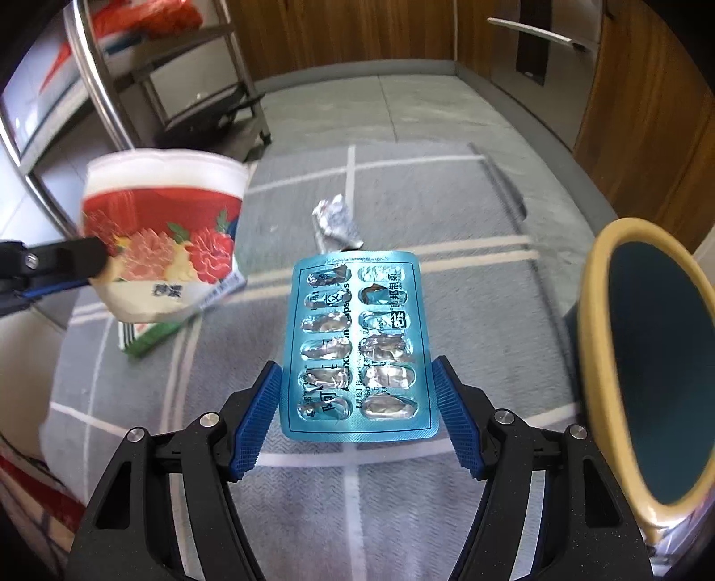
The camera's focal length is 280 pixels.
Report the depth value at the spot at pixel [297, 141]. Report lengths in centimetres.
Depth: 77.0cm.

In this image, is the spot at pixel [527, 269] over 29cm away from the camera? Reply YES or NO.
NO.

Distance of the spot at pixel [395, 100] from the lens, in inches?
It's about 35.2in away.

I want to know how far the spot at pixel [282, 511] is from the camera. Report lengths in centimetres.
About 11.1cm from the camera.

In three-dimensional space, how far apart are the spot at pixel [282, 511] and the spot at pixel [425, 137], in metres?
It's about 0.870m.

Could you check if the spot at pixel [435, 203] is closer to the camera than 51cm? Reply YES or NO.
YES.

